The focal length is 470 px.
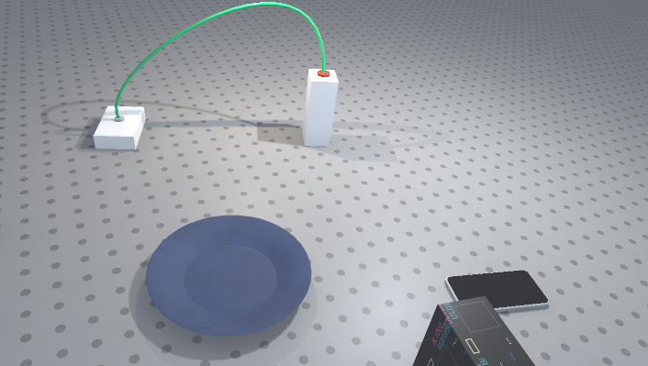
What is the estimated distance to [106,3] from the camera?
1.61 metres

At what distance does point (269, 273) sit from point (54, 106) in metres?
0.68

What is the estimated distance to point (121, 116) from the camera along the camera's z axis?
3.151ft

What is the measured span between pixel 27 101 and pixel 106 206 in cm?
44.1

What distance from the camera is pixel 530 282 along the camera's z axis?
2.478ft

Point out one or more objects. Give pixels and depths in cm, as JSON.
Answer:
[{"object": "phone", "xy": [498, 289], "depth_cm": 73.6}, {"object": "plate", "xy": [229, 275], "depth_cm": 69.8}, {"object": "box", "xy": [468, 363], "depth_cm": 45.4}]

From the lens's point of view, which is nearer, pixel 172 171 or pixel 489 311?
pixel 489 311

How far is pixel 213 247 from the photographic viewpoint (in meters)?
0.74

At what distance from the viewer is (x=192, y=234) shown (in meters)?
0.74

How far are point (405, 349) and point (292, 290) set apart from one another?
17.5cm

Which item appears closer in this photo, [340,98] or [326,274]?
[326,274]

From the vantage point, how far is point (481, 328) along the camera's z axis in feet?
1.57

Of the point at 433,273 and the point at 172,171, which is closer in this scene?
the point at 433,273

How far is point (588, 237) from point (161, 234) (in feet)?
2.49

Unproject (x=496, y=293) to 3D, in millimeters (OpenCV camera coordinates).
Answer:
(263, 169, 729)

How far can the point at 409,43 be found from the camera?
5.318ft

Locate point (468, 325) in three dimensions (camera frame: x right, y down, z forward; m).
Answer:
(0.147, 0.145, 0.482)

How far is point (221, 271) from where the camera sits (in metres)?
0.70
